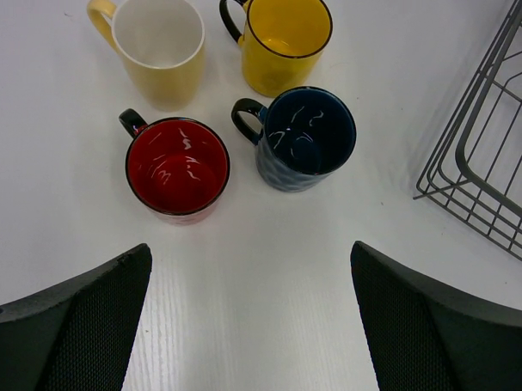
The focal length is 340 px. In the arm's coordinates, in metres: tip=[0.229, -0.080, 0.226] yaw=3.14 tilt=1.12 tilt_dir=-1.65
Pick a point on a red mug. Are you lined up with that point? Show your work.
Red mug: at (176, 156)
Going straight down, the gripper lands at: (221, 273)
Gap right in the picture ≈ -0.051 m
Gap up in the picture ≈ 0.122 m
Picture right, in the arm's axes = (cos(yaw), sin(yaw)) = (cos(3.14), sin(3.14)) = (-1.000, 0.002)
Picture up, in the arm's axes = (-sin(yaw), cos(yaw)) = (-0.002, -1.000)
Move = gap right × picture right + gap up × picture up = -0.051 × (-1.000, 0.002) + 0.122 × (-0.002, -1.000) = (0.051, -0.122) m
Target = tip + move = (0.229, -0.080) + (0.051, -0.122) = (0.280, -0.202) m
Length of the move = √(0.051² + (-0.122)²) = 0.132 m
Lined up (within 0.02 m)? 0.132 ≥ 0.02, so no
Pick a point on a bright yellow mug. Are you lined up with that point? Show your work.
Bright yellow mug: at (285, 36)
Going straight down, the gripper lands at: (221, 273)
Gap right in the picture ≈ 0.070 m
Gap up in the picture ≈ 0.271 m
Picture right, in the arm's axes = (cos(yaw), sin(yaw)) = (cos(3.14), sin(3.14)) = (-1.000, 0.002)
Picture up, in the arm's axes = (-sin(yaw), cos(yaw)) = (-0.002, -1.000)
Move = gap right × picture right + gap up × picture up = 0.070 × (-1.000, 0.002) + 0.271 × (-0.002, -1.000) = (-0.071, -0.271) m
Target = tip + move = (0.229, -0.080) + (-0.071, -0.271) = (0.158, -0.351) m
Length of the move = √((-0.071)² + (-0.271)²) = 0.280 m
Lined up (within 0.02 m)? 0.280 ≥ 0.02, so no
